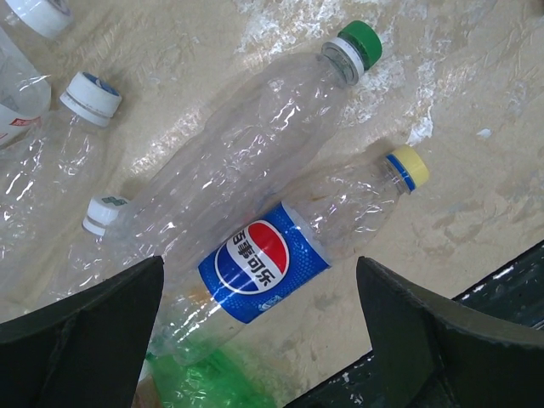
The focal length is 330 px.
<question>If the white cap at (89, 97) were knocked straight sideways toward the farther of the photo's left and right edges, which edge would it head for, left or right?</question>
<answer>right</answer>
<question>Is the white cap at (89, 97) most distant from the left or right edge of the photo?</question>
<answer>right</answer>
